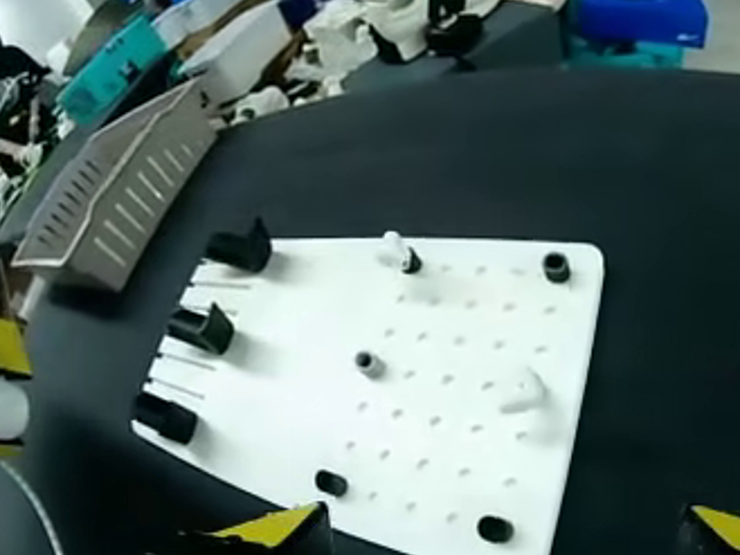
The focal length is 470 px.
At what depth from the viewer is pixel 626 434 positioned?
0.533ft

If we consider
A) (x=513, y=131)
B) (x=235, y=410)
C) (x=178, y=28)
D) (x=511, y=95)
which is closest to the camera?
(x=235, y=410)

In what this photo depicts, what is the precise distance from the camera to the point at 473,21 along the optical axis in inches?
25.17

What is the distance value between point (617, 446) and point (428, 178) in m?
0.205

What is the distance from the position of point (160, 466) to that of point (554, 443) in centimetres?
25.8

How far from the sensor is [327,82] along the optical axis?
935 millimetres

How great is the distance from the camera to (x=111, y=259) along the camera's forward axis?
443 millimetres

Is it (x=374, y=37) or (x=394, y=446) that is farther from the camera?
(x=374, y=37)

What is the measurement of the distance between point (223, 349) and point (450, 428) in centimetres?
16.1

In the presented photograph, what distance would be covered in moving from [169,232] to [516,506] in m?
0.421

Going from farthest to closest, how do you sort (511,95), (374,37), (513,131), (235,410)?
(374,37), (511,95), (513,131), (235,410)

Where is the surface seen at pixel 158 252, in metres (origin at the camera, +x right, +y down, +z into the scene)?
(-0.217, -0.030, 0.449)

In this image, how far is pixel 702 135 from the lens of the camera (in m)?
0.226

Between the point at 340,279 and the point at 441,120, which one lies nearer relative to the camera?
the point at 340,279

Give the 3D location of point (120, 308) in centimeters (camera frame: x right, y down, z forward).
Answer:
(-25.7, 2.2, 43.5)

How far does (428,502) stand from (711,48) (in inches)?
75.06

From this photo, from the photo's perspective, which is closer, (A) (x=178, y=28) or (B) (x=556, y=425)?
(B) (x=556, y=425)

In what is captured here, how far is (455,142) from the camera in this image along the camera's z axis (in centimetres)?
31.7

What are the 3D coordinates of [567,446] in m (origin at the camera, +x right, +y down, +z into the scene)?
(0.077, 0.067, 0.167)

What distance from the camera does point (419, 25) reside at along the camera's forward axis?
679mm

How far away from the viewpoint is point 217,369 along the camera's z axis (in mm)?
294

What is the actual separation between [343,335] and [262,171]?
23.1 cm

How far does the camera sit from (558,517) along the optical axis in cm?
15.8
